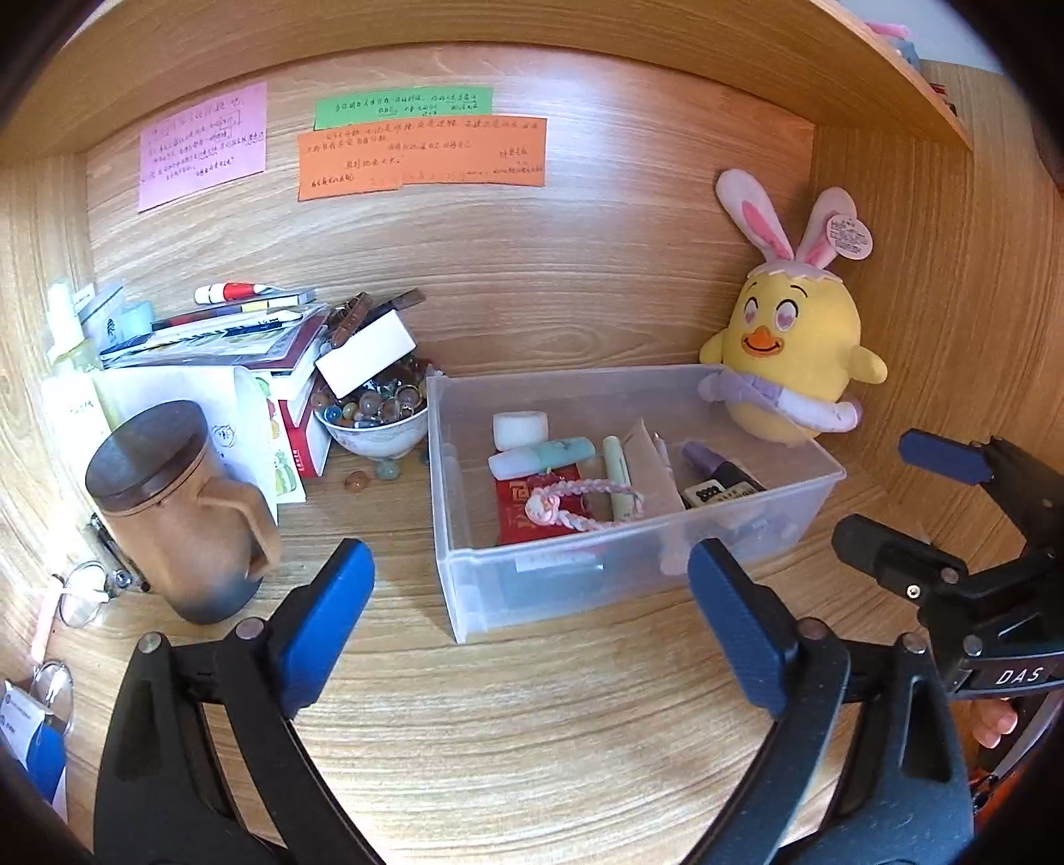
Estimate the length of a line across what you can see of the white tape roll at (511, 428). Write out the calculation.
Real size ~ 3.8 cm
Edges: (493, 432), (548, 427)
Size in the image = sqrt((548 - 493)**2 + (432 - 427)**2) = 55 px
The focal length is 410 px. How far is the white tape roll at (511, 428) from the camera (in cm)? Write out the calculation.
Distance = focal length * real size / size in the image = 410 * 3.8 / 55 = 28.3 cm
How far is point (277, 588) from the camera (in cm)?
21.3
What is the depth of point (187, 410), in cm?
17.2
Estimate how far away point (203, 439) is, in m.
0.17
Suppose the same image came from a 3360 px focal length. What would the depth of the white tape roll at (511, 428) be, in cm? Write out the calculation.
Distance = focal length * real size / size in the image = 3360 * 3.8 / 55 = 232.1 cm
